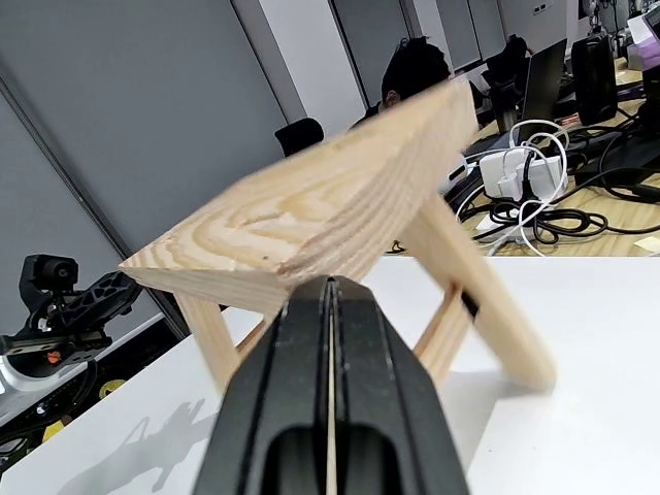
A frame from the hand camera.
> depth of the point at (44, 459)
50.6 cm
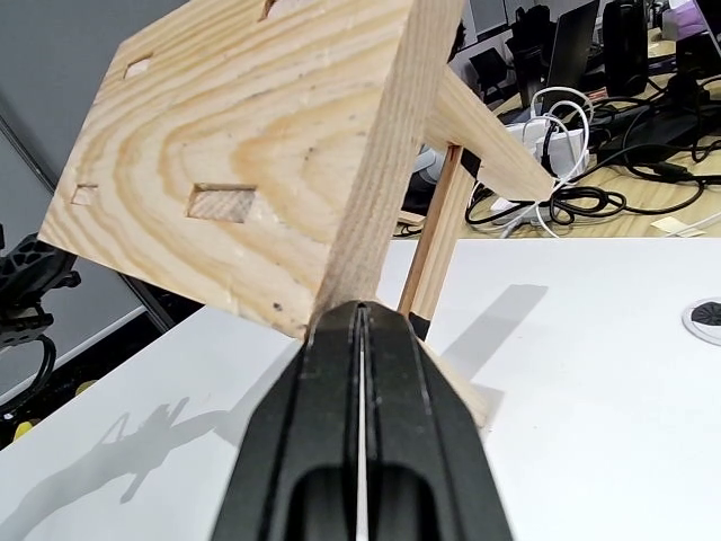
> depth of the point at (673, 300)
28.1 cm
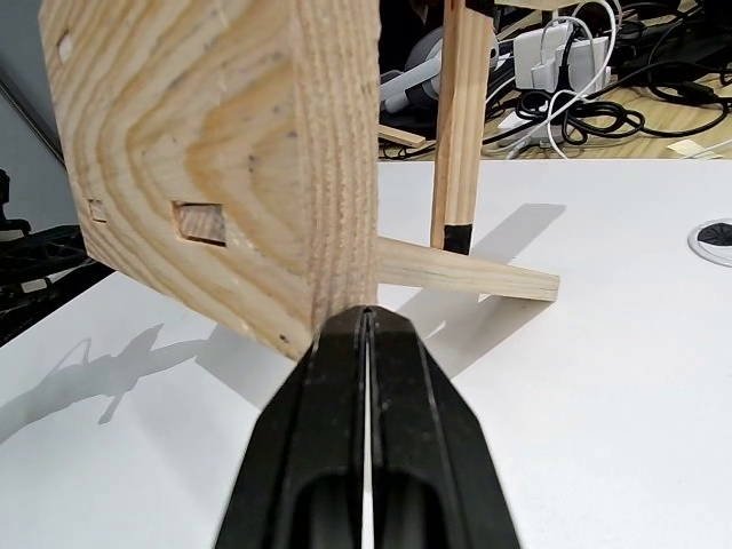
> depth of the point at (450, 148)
18.3 cm
